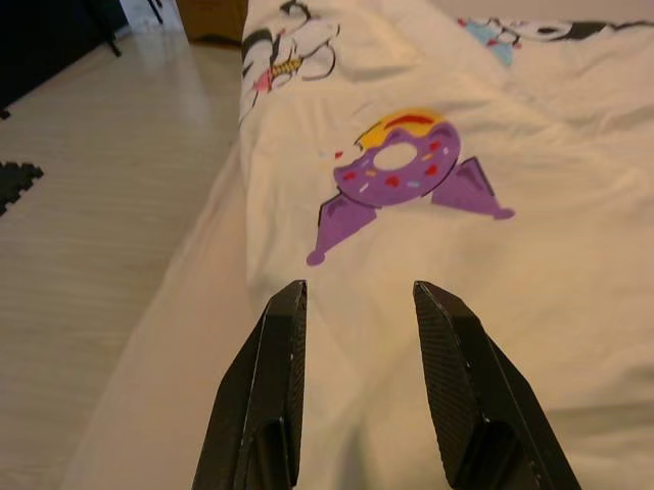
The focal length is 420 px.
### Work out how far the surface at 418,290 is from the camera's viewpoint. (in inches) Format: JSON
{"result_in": 4.5}

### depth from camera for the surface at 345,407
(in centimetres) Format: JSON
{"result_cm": 17.6}

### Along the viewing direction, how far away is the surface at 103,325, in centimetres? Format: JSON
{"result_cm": 81.9}

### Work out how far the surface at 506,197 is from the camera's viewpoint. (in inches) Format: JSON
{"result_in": 8.7}

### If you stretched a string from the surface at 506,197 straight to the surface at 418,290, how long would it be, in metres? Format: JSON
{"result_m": 0.133}

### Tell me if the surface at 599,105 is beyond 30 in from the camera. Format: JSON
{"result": false}

